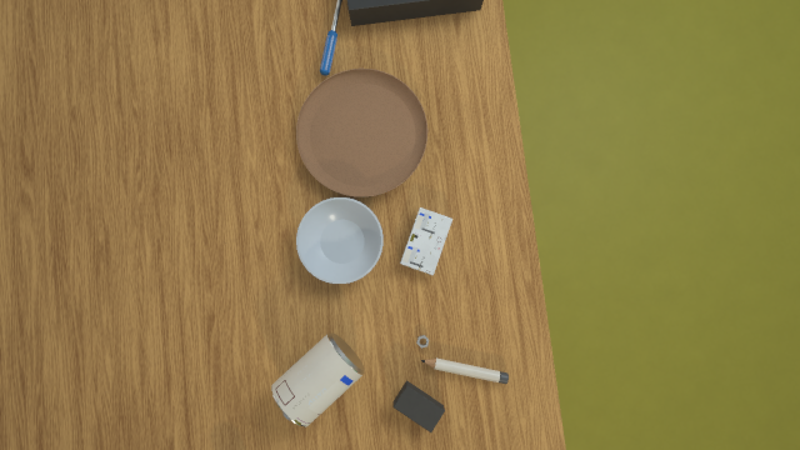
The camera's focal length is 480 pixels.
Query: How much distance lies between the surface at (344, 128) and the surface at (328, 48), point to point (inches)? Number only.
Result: 5
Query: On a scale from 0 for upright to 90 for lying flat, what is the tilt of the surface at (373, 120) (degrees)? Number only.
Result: 90
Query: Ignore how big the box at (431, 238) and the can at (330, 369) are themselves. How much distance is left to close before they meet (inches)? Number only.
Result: 5
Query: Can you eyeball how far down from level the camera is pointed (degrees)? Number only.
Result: 84
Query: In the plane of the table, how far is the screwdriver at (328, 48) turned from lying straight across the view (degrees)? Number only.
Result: 79
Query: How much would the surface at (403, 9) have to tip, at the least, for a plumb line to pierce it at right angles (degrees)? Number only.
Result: 89
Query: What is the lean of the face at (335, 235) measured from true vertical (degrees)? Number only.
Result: 90
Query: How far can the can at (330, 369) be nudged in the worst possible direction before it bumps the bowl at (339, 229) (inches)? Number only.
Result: 3
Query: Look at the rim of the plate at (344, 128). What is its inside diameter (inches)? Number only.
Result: 8
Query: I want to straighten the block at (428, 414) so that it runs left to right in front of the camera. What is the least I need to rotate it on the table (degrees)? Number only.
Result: 33
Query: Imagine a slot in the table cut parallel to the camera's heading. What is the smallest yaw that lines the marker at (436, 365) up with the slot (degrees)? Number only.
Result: 77
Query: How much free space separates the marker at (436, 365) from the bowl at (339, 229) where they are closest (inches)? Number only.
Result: 6
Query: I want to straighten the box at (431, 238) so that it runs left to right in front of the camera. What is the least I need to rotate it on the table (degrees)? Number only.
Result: 71
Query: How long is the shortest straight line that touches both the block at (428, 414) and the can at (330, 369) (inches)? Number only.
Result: 2
